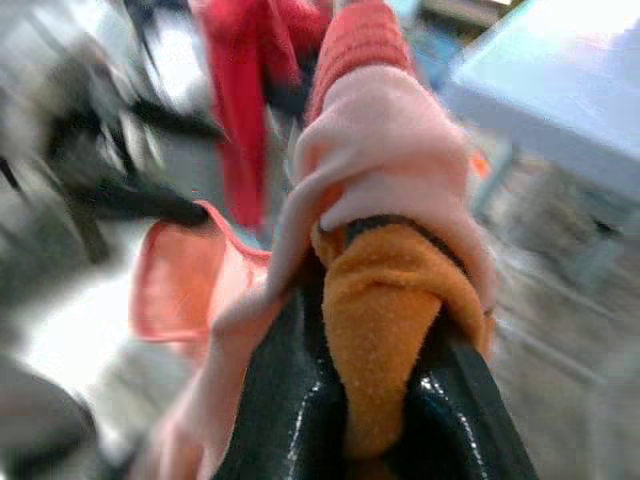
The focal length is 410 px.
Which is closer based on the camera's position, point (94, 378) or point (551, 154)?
point (551, 154)

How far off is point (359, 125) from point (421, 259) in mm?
32

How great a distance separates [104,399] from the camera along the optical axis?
0.853 metres

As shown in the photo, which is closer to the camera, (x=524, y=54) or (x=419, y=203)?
(x=419, y=203)

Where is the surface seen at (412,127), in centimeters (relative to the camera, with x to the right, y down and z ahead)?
(1.8, -2.1, 7.8)

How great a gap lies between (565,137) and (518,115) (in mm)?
54

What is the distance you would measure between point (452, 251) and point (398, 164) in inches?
0.71

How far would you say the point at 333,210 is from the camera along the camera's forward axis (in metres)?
0.071

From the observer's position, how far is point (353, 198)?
7.0 centimetres

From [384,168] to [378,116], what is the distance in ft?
0.045

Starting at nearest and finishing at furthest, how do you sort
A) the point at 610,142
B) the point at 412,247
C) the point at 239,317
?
the point at 412,247 → the point at 239,317 → the point at 610,142

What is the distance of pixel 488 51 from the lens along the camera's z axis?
0.518 meters

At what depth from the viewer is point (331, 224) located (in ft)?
0.233

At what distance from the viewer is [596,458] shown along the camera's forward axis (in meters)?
0.846

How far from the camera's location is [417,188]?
71mm

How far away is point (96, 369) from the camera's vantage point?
88.7 cm

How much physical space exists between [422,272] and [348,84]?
0.052 metres

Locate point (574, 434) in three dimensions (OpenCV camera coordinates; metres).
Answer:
(0.568, 0.446, 0.912)

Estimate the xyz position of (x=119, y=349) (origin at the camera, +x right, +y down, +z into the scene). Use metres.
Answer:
(-0.457, 0.258, 0.920)

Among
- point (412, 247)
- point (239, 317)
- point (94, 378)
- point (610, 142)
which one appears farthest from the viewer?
point (94, 378)

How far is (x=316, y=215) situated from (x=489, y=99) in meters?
0.433

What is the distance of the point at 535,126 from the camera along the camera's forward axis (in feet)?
1.455

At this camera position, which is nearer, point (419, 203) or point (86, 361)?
point (419, 203)
